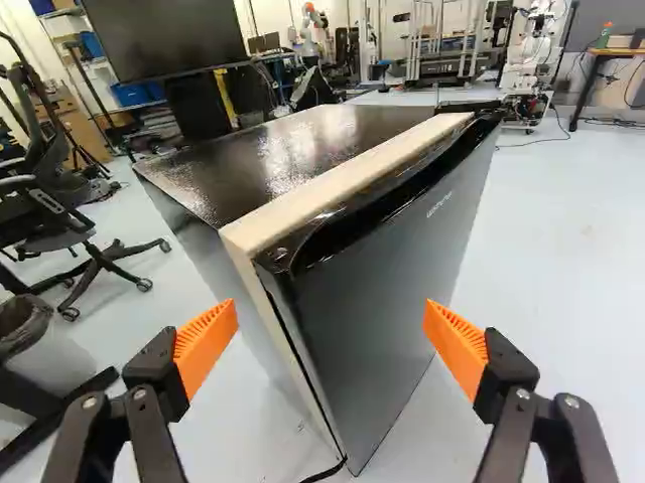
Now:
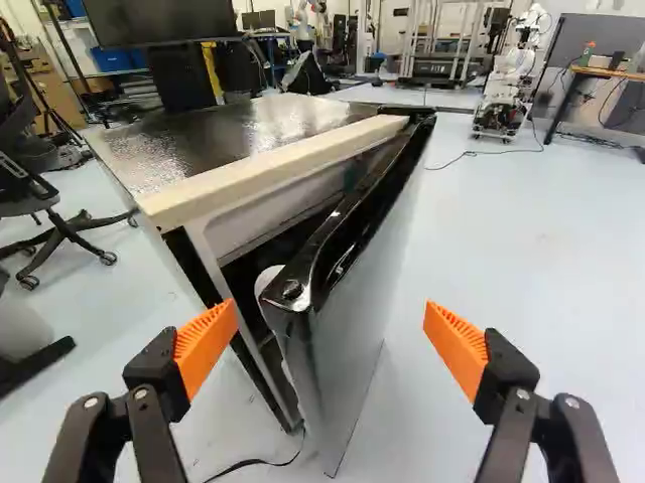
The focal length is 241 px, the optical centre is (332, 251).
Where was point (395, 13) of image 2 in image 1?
[395, 19]
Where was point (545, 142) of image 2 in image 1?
[571, 129]
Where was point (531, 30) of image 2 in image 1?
[545, 17]
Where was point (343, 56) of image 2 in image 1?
[346, 68]
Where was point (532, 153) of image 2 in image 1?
[558, 142]
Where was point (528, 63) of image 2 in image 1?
[545, 51]
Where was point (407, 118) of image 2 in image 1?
[472, 114]
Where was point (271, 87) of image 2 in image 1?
[281, 105]
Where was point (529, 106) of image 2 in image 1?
[550, 94]
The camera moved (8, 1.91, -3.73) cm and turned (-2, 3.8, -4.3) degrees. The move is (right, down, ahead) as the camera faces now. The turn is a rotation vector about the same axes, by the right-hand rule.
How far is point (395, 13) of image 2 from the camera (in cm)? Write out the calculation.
Same point in image 1: (395, 19)
Lens distortion: too large to triangulate
Depth by eye: about 718.7 cm
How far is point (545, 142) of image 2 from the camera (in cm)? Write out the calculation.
Same point in image 1: (571, 129)
Lens distortion: too large to triangulate
Depth by eye: about 275.4 cm
